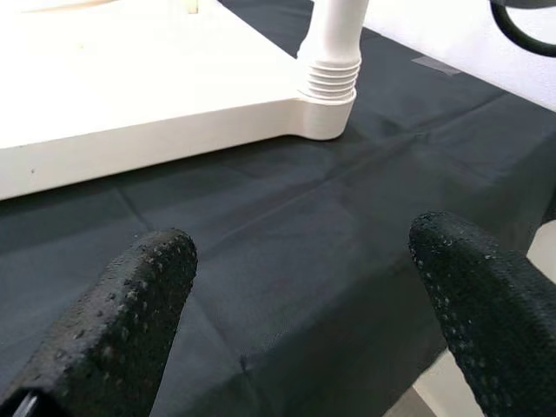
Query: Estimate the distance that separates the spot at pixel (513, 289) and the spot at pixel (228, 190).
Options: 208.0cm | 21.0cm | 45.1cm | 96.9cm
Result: 21.0cm
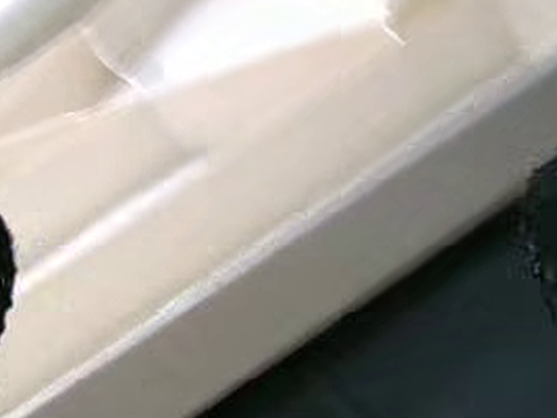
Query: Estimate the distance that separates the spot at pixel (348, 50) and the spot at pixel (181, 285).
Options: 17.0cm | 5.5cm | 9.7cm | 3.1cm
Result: 9.7cm
